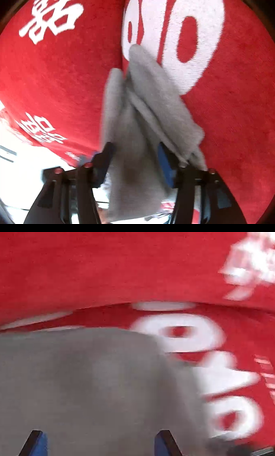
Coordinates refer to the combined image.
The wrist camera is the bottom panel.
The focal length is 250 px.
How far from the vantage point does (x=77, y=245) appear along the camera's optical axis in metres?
0.186

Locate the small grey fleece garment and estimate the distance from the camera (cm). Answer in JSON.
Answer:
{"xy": [66, 386], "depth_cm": 23.2}

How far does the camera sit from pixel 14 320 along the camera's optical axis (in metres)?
0.239

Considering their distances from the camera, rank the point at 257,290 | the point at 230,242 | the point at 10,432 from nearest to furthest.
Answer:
1. the point at 10,432
2. the point at 230,242
3. the point at 257,290

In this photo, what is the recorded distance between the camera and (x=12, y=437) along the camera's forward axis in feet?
0.612

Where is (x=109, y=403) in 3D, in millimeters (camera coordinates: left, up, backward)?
(27, -58, -238)

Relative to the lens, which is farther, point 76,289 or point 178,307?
point 178,307

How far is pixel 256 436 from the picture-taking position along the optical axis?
0.285 meters

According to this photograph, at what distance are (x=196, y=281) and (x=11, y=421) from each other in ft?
0.831

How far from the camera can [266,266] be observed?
0.323 meters

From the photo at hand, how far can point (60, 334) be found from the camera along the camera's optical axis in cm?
25.8

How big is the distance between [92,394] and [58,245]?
14.3 centimetres

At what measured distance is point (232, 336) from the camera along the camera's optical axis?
1.258 feet

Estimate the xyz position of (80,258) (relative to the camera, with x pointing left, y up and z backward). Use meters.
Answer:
(0.046, 0.072, -0.196)

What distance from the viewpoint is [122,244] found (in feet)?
0.673

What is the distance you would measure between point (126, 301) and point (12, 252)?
139 millimetres

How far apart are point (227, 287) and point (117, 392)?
0.207m

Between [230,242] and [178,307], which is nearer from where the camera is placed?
[230,242]
